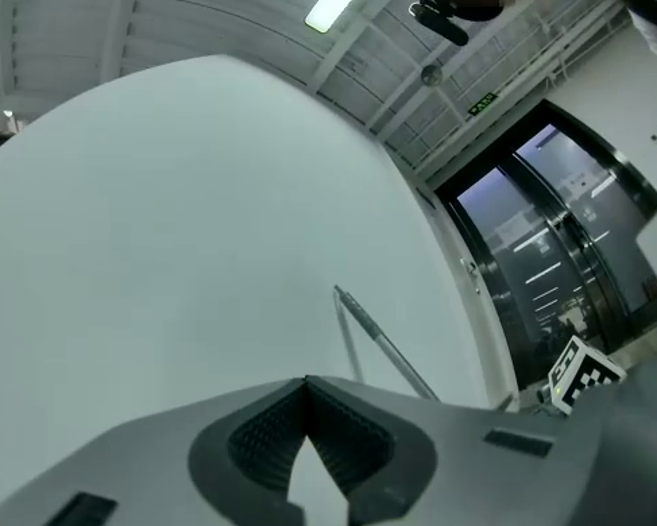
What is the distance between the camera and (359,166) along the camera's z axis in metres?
0.892

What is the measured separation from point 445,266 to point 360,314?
68.5 cm

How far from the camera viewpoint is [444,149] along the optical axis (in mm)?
2015

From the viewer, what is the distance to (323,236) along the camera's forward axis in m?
0.457

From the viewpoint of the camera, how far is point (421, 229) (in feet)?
3.212

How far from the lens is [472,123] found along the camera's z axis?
173.2 cm

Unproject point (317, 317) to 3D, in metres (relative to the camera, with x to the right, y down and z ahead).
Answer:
(-0.017, 0.092, 0.333)

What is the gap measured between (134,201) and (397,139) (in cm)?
251.8

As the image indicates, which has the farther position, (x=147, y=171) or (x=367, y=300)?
(x=367, y=300)

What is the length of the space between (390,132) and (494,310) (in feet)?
6.458

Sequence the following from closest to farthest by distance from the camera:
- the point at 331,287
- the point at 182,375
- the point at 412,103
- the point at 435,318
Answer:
the point at 182,375 → the point at 331,287 → the point at 435,318 → the point at 412,103

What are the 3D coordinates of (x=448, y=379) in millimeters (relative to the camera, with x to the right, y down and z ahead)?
(349, 324, 489)

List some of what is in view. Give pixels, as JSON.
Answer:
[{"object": "handle", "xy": [385, 354]}]

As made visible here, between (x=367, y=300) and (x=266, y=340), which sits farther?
(x=367, y=300)

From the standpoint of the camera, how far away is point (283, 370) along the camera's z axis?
25.2 centimetres

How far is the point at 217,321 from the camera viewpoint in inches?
9.14

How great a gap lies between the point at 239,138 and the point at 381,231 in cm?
50.0

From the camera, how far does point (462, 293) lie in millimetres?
1131
